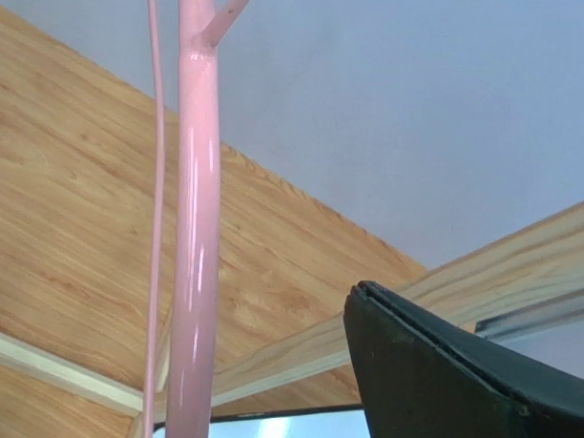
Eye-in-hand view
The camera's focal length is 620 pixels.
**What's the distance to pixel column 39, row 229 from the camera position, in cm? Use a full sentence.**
The depth of pixel column 39, row 229 is 59.7 centimetres.

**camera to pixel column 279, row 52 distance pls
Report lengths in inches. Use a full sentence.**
Looking through the camera, pixel column 279, row 52 is about 24.6 inches away.

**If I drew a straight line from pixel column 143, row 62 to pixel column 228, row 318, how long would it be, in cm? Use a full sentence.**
The estimated distance from pixel column 228, row 318 to pixel column 143, row 62 is 30.6 centimetres.

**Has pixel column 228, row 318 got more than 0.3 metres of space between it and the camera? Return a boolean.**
True

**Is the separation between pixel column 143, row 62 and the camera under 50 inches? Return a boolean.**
True

